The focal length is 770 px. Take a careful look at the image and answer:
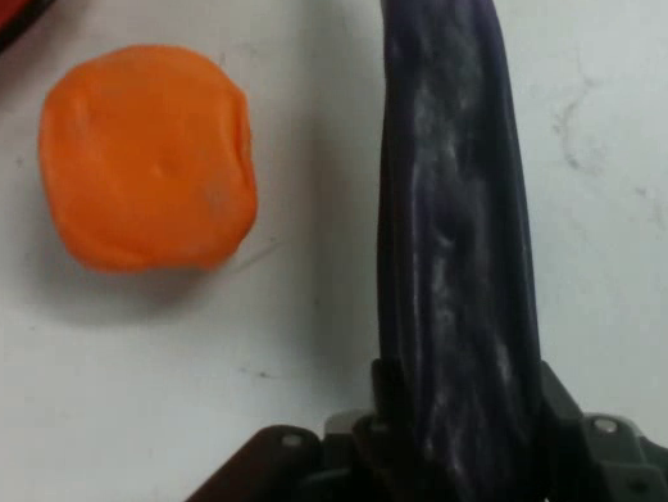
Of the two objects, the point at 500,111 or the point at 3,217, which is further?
the point at 3,217

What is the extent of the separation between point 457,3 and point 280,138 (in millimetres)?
89

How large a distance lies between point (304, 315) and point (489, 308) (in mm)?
96

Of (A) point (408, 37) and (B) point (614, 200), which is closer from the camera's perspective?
(A) point (408, 37)

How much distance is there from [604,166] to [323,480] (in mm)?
166

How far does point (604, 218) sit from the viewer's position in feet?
0.827

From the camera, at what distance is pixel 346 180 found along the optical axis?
0.248 metres

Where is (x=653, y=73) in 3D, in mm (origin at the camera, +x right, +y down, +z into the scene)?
(104, -58, 256)

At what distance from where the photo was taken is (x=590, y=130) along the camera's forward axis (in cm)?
25.3

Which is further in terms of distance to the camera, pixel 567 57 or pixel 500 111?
pixel 567 57

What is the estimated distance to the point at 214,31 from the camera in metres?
0.249

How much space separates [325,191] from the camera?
0.247m

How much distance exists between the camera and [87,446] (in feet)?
0.790

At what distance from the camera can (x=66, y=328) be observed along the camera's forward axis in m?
0.242

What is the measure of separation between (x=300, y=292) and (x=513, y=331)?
0.324 ft

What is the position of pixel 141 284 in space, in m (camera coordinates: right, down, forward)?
(-0.060, 0.011, 0.244)

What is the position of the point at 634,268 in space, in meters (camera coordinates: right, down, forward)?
(0.097, 0.006, 0.252)

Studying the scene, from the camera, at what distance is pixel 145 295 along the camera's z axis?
9.59 inches

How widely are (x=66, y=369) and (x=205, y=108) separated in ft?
0.316

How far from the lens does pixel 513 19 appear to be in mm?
255

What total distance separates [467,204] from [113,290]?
0.128 m
